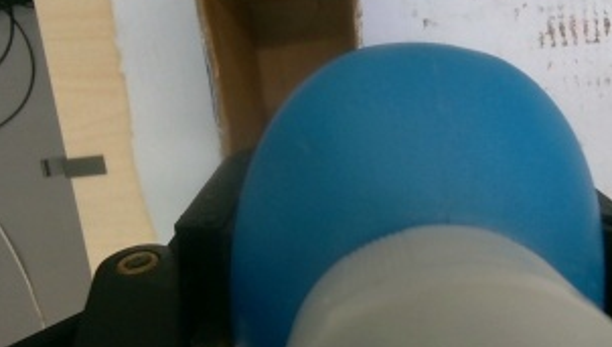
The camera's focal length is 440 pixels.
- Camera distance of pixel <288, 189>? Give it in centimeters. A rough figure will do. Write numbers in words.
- Seven centimetres.
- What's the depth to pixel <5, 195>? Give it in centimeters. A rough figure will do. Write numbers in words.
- One hundred twenty-two centimetres.
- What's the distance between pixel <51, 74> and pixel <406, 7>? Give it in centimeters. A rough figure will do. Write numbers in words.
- Thirty-eight centimetres.
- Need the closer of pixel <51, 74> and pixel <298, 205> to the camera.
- Pixel <298, 205>.
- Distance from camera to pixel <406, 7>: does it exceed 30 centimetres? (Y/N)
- Y.
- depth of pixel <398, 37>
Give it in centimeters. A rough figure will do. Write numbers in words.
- Forty-two centimetres.
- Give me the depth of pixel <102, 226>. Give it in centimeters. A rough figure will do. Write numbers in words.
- Fifty-one centimetres.
